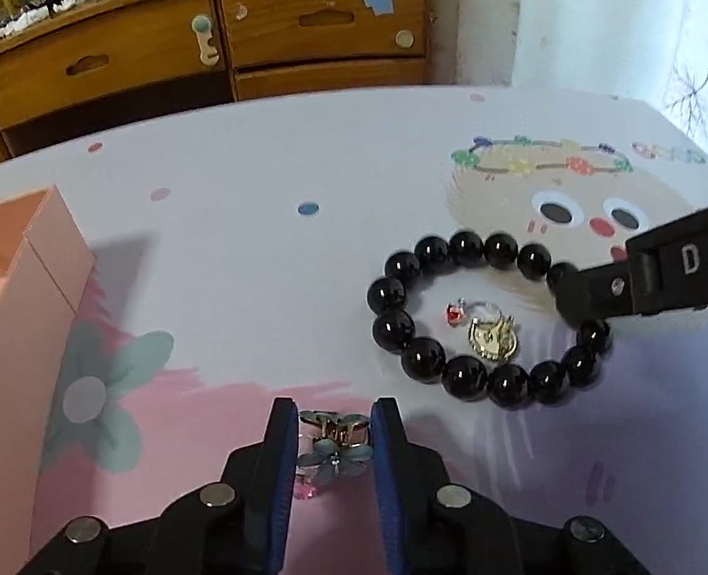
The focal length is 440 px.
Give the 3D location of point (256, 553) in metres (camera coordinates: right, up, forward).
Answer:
(-0.016, -0.045, 0.064)

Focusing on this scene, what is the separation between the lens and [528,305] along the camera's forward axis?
172 mm

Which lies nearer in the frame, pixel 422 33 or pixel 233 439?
pixel 233 439

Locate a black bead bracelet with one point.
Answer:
[423, 357]

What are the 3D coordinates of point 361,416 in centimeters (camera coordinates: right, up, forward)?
(0.3, -4.0, 13.2)

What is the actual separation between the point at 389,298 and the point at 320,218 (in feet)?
0.224

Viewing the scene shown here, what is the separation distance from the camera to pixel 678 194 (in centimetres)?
23.0

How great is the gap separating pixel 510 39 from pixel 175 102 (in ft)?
1.837

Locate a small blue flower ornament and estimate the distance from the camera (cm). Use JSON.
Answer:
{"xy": [333, 450], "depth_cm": 12.5}

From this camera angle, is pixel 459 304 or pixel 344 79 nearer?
pixel 459 304

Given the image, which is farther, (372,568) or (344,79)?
(344,79)

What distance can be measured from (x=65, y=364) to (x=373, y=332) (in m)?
0.130

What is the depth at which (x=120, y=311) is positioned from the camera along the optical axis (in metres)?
0.175

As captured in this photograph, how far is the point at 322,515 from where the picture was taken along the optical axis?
0.394 feet

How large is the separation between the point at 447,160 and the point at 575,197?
7.7cm

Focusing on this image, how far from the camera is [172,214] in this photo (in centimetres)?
21.9

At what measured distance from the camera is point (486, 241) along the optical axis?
18.5 centimetres

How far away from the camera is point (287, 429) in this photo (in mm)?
102

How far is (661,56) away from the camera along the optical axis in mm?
299

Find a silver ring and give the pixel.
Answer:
[476,306]
